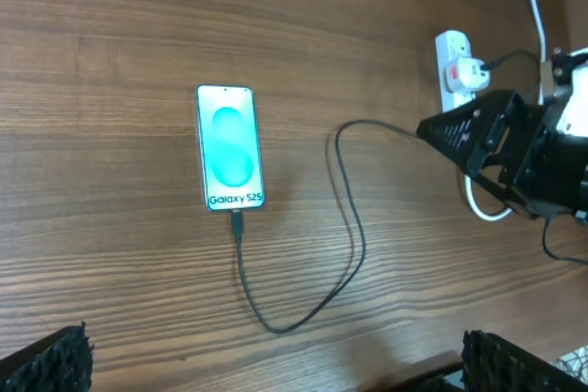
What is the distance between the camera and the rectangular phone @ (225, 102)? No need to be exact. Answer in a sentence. In this image, the depth of the rectangular phone @ (225, 102) is roughly 47 centimeters.
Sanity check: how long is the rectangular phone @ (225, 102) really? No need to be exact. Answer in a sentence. The length of the rectangular phone @ (225, 102) is about 14 centimeters.
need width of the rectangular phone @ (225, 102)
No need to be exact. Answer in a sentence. Side to side, the width of the rectangular phone @ (225, 102) is about 7 centimeters.
